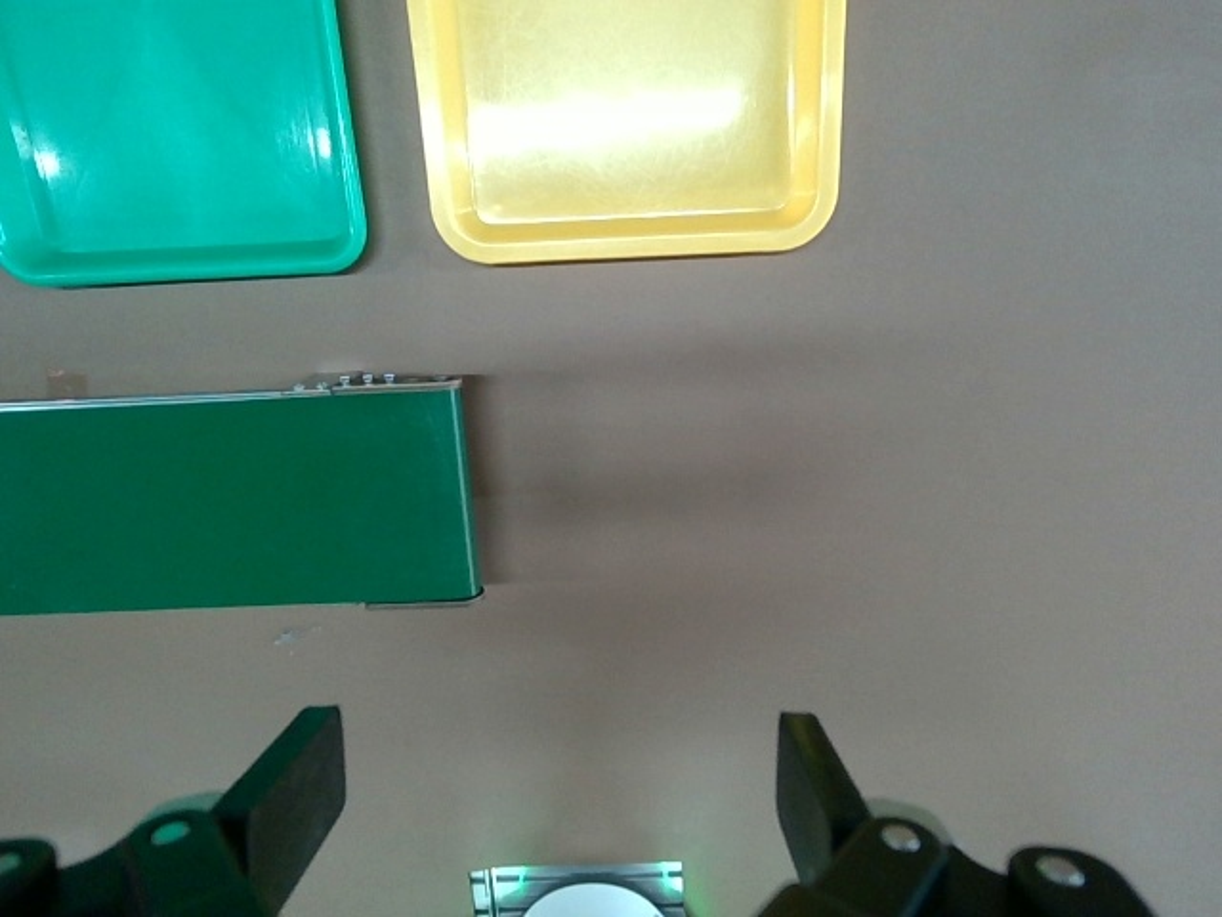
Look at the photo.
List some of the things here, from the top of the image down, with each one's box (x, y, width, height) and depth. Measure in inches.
- yellow plastic tray: [407, 0, 439, 264]; 19.3 in
- green plastic tray: [0, 0, 367, 287]; 19.4 in
- green plastic tray: [0, 376, 481, 239]; 19.5 in

